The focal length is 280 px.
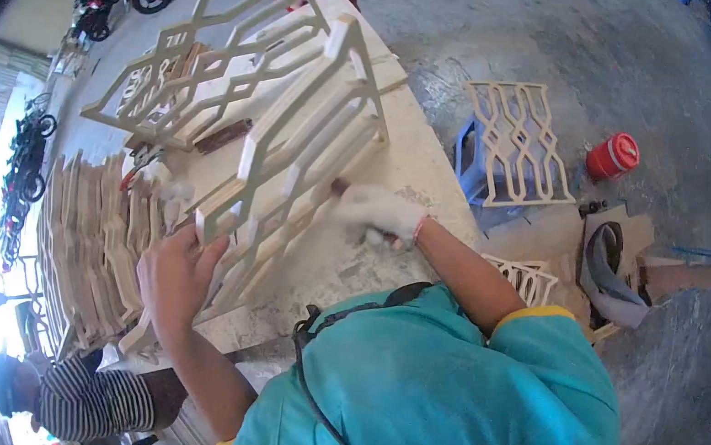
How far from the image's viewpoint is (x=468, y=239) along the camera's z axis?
46.8cm

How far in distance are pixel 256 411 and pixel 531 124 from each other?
1035 millimetres

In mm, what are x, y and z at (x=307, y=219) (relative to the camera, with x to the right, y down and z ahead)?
(-81, -6, 473)

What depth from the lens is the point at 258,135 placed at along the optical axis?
218 mm

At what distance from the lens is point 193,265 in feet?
0.776

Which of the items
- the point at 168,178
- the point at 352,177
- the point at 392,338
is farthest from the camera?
the point at 168,178

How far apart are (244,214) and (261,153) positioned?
7.5 centimetres

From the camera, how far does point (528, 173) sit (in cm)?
76.2

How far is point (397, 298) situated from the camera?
14.54 inches

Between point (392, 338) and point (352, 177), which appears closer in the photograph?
point (392, 338)

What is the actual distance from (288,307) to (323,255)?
5.10 inches

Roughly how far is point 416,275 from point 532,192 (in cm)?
55.8

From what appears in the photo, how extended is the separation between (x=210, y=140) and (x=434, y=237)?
1.706 feet

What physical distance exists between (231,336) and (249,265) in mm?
278

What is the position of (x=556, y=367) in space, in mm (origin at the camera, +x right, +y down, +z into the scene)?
(155, 107, 151)

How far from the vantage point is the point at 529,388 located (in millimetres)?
142

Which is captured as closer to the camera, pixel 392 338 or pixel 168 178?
pixel 392 338

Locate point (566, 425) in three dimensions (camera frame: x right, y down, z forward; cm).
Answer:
(13.3, 12.2, 10.1)

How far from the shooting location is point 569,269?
98.7 centimetres

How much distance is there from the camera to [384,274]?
495 mm

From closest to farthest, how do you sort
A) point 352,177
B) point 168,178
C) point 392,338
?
point 392,338 < point 352,177 < point 168,178

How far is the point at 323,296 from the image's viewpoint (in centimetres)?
51.6
